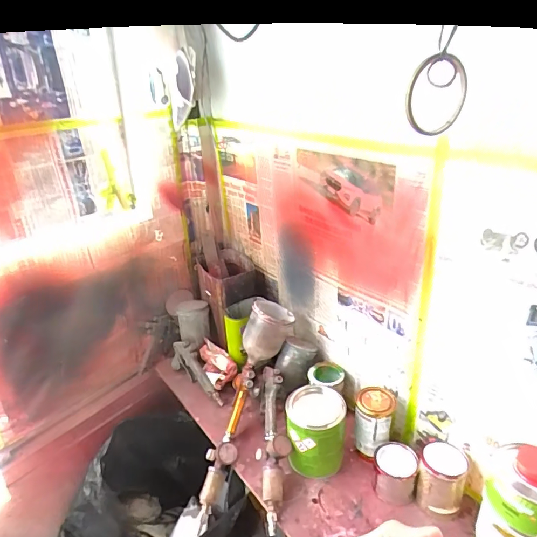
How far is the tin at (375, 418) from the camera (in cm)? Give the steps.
Edge pixels: (379, 387), (367, 458)
Actual size ≈ 13.9 cm
Size in pixels = sqrt((379 - 367)^2 + (458 - 387)^2) = 72 px
Focal length ≈ 410 px
Depth = focal length * actual size / size in pixels = 410 * 13.9 / 72 = 79.2 cm
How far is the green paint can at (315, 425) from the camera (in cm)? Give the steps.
Edge pixels: (315, 385), (315, 478)
Actual size ≈ 17.7 cm
Size in pixels = 478 - 385 = 93 px
Depth = focal length * actual size / size in pixels = 410 * 17.7 / 93 = 78.0 cm
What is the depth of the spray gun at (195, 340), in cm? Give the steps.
Edge pixels: (203, 300), (219, 405)
Actual size ≈ 26.4 cm
Size in pixels = sqrt((219 - 203)^2 + (405 - 300)^2) = 106 px
Depth = focal length * actual size / size in pixels = 410 * 26.4 / 106 = 102.1 cm
